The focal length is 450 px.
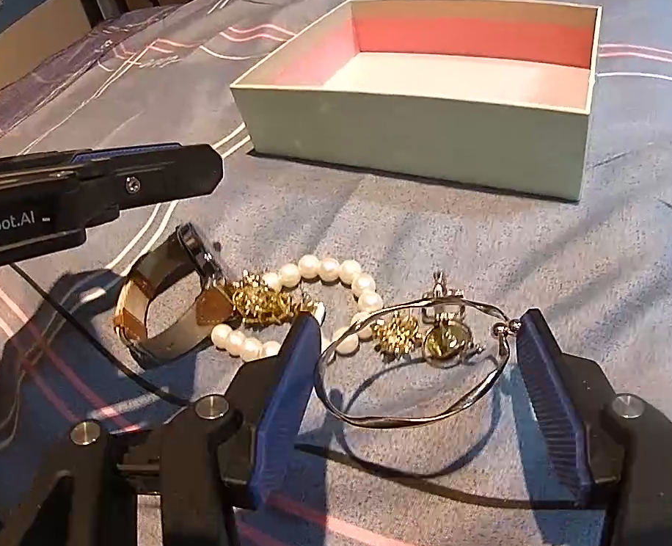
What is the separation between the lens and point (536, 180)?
0.188 metres

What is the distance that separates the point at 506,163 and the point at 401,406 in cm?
11.8

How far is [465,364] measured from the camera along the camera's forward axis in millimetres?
151

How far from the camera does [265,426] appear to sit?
78mm

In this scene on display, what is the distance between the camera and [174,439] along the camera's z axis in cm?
7.2

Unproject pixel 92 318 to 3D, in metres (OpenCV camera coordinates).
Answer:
(-0.123, 0.027, 0.205)

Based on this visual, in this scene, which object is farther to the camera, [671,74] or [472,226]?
[671,74]

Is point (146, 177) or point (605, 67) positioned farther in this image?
point (605, 67)

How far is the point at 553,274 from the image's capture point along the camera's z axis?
15.9 centimetres

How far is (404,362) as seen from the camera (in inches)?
6.31

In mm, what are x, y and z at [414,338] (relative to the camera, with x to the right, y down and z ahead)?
(28, 24, 163)

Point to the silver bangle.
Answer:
[418, 375]

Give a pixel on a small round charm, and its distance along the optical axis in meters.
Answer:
(447, 338), 0.159 meters

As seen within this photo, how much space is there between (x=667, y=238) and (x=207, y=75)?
0.380 m

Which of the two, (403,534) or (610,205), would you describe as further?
(610,205)

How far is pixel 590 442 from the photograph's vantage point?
0.063m

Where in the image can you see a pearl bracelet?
[308, 287]

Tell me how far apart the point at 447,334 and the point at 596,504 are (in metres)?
0.105

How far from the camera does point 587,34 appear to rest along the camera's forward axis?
23.8cm

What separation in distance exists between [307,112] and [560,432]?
0.665 feet
